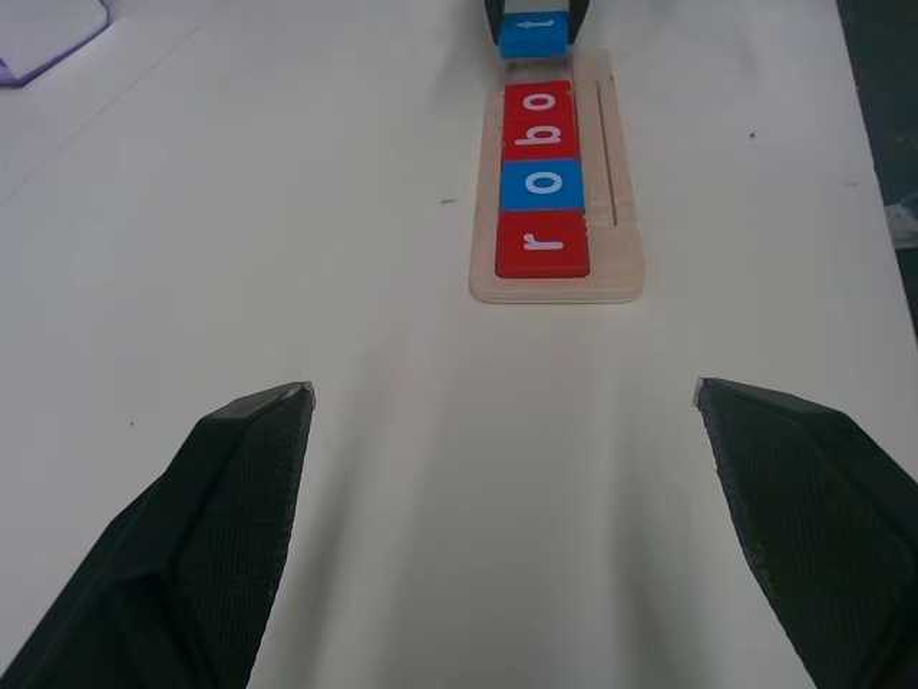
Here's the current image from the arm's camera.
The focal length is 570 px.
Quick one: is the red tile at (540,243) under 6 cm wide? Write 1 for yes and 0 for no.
1
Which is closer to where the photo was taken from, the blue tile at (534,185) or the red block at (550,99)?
blue tile
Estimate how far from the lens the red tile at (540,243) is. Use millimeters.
195
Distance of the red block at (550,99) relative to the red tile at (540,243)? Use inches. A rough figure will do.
4
